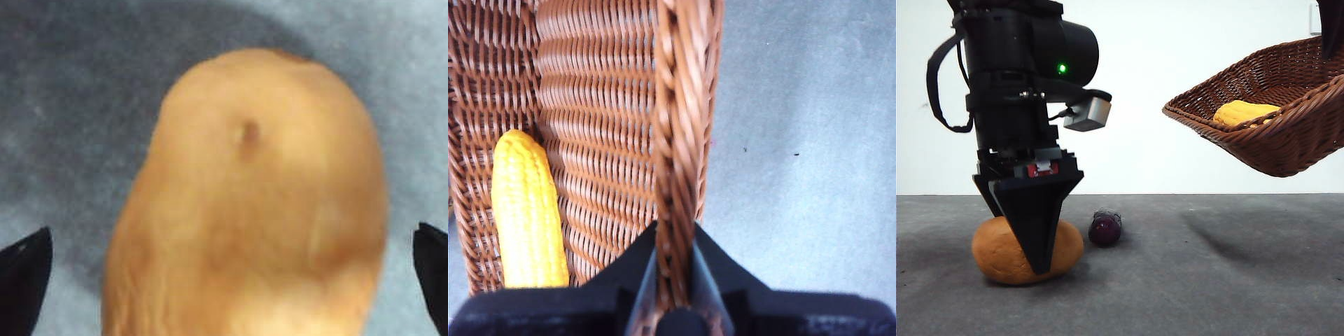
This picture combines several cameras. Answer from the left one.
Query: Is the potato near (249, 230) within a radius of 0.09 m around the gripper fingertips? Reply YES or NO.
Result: YES
